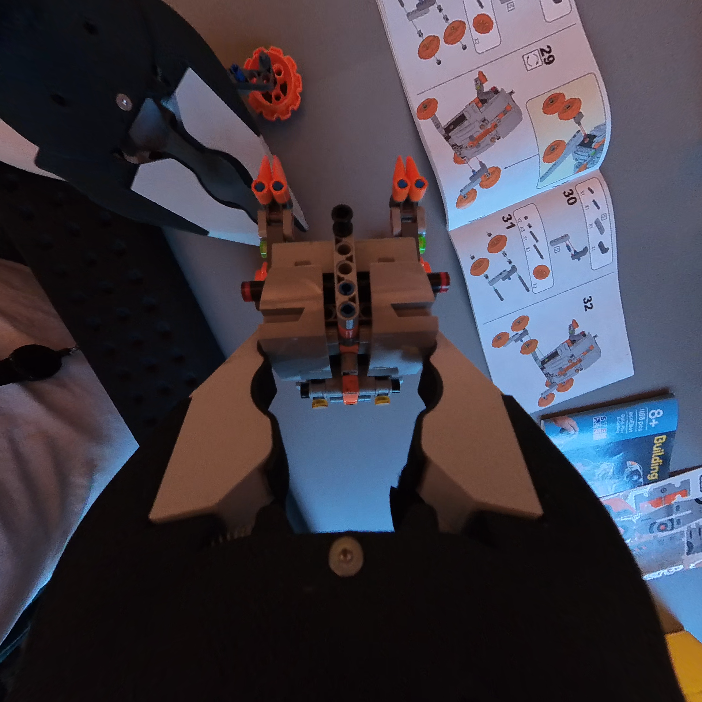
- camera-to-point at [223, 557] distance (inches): 2.0
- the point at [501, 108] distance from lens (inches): 8.3
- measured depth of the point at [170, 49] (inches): 5.3
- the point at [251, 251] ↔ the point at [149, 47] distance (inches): 4.8
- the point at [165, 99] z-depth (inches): 6.0
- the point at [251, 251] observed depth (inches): 9.4
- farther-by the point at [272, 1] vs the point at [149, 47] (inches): 2.8
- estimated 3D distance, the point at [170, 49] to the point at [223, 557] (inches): 7.9
